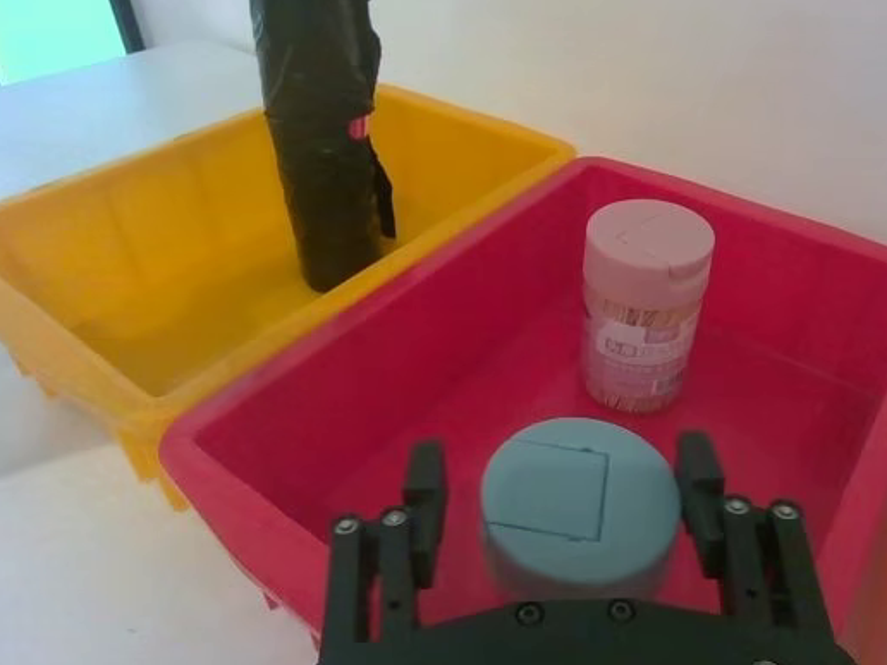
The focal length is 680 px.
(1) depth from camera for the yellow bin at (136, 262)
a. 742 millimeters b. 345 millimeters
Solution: b. 345 millimeters
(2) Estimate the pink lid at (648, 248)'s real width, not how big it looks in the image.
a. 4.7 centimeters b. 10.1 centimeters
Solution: a. 4.7 centimeters
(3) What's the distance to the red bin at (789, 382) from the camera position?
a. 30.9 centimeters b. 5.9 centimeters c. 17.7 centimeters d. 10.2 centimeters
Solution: a. 30.9 centimeters
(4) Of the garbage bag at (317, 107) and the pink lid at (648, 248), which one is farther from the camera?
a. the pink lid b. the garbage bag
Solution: b. the garbage bag
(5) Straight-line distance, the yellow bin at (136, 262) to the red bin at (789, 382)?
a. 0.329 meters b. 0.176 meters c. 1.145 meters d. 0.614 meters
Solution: a. 0.329 meters
